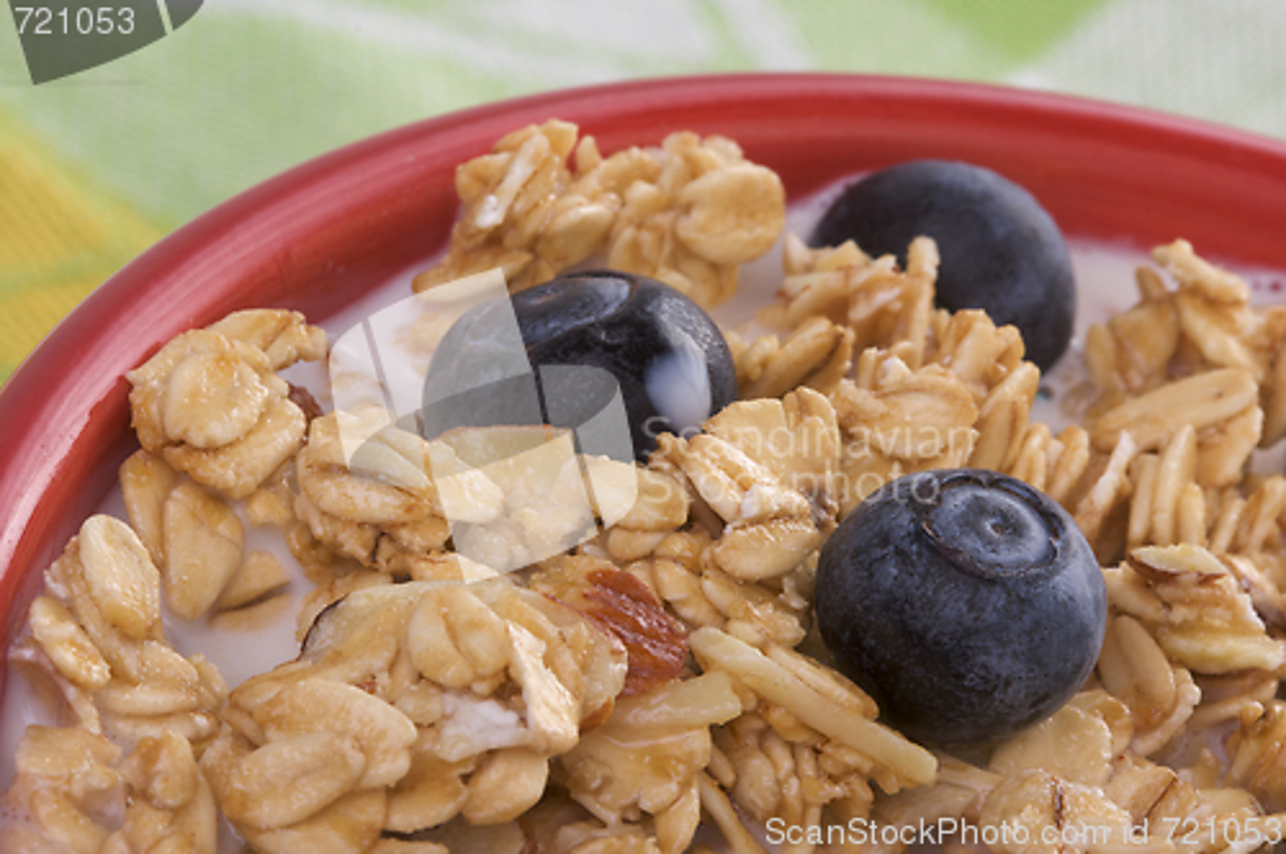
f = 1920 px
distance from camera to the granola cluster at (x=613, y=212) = 107 millimeters
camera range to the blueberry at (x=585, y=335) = 94 millimeters
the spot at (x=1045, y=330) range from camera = 110 millimeters
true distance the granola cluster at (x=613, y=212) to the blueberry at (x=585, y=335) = 15 millimeters
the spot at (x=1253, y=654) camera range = 93 millimeters
